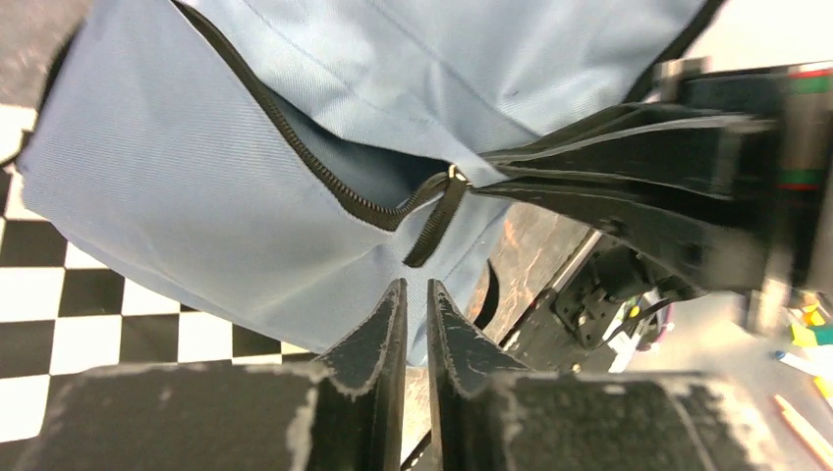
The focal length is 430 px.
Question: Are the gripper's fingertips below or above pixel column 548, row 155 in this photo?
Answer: The gripper's fingertips appear below pixel column 548, row 155 in the photo.

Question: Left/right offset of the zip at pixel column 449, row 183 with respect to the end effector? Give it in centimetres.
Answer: It's 1.3 cm to the right.

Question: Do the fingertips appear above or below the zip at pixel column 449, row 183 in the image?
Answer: In the image, the fingertips are below the zip at pixel column 449, row 183.

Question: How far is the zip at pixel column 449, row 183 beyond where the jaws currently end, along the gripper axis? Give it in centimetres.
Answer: Still 5.2 cm.

